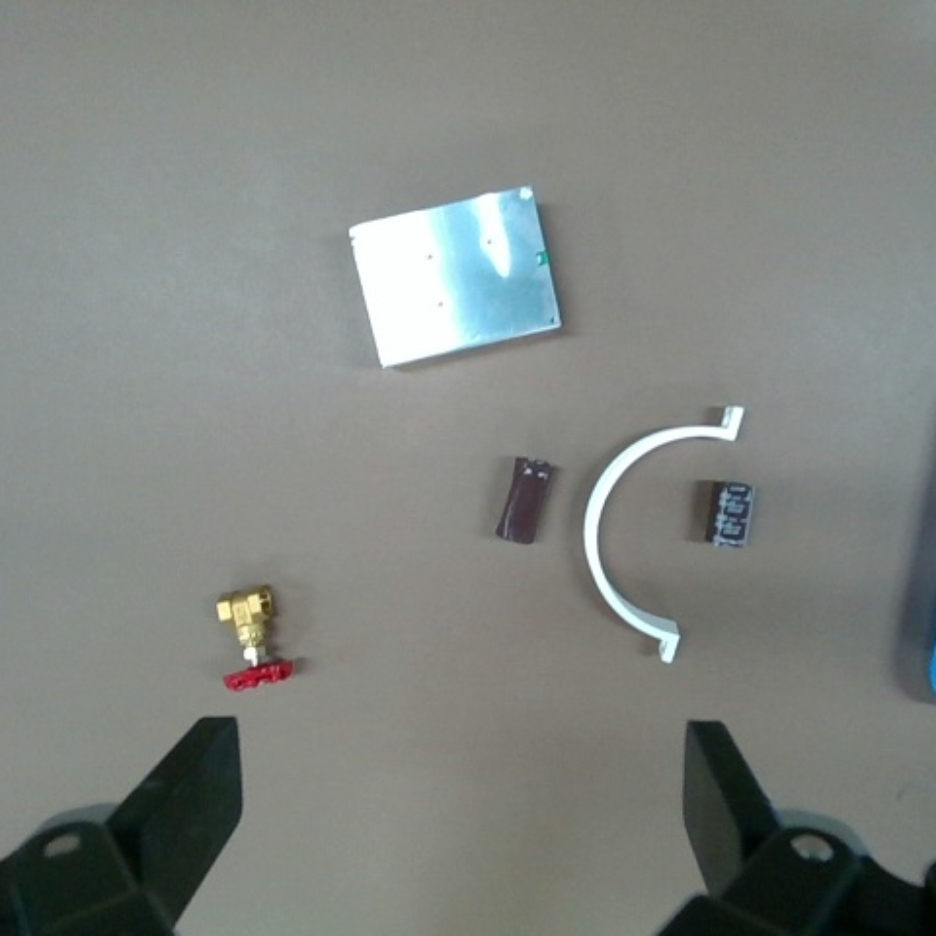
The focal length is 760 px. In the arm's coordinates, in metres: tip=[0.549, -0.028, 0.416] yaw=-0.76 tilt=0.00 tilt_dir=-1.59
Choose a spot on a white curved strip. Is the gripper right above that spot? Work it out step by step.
White curved strip: pixel (652, 624)
Spot straight below the gripper: (495, 508)
Offset right in the image ~ 0.117 m
Offset up in the image ~ -0.089 m
Image right, in the arm's axes = (cos(yaw), sin(yaw)) = (cos(-0.76), sin(-0.76)) = (0.725, -0.689)
Image up, in the arm's axes = (-sin(yaw), cos(yaw)) = (0.689, 0.725)
Move = offset right * image right + offset up * image up = 0.117 * (0.725, -0.689) + (-0.089) * (0.689, 0.725) = (0.024, -0.145) m
Goal = tip + move = (0.549, -0.028) + (0.024, -0.145) = (0.573, -0.173) m
Length of the move = sqrt(0.024**2 + (-0.145)**2) = 0.147 m
Lined up (within 0.02 m)? 0.147 >= 0.02, so no
